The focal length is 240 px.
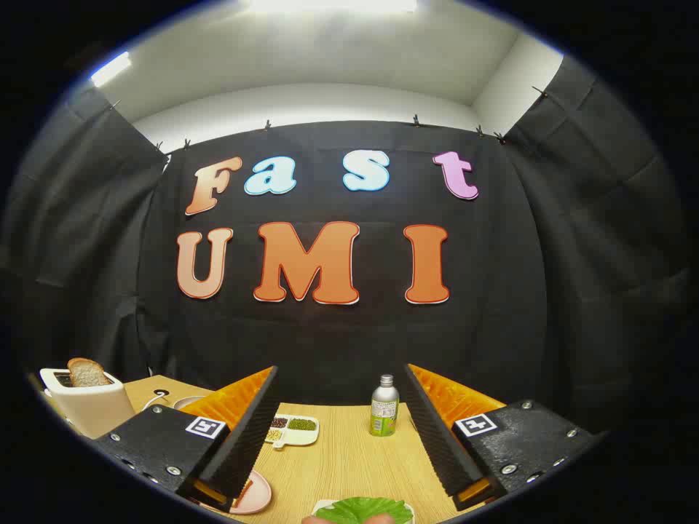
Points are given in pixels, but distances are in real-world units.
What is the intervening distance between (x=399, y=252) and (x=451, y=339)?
405mm

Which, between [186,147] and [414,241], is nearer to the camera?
[414,241]

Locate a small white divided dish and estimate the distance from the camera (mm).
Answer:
(293, 429), 414 mm

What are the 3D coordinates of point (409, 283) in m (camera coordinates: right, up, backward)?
(0.209, -0.084, -0.809)

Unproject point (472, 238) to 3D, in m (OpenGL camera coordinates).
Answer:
(0.484, 0.111, -0.855)

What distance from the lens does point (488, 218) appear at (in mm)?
882

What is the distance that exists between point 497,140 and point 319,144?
1051 mm

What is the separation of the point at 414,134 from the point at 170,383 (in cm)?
166.2

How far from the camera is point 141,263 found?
88.3cm

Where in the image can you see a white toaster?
(86, 407)

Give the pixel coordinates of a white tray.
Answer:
(406, 507)

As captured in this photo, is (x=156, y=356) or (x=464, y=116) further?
(x=464, y=116)

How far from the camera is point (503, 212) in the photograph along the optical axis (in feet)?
2.873

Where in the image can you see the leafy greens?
(362, 509)

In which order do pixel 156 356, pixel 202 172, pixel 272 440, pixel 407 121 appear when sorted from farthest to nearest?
pixel 407 121 > pixel 202 172 > pixel 156 356 > pixel 272 440

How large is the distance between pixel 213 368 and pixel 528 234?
1487mm

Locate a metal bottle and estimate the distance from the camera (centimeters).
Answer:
[384,407], 40.5 centimeters

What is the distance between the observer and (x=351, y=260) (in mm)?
832

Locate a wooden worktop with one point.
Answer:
(352, 458)

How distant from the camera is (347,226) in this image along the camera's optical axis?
871 mm

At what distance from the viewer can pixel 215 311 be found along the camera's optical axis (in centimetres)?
81.7

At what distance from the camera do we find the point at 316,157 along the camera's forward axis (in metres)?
0.999

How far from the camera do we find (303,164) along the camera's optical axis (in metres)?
0.987
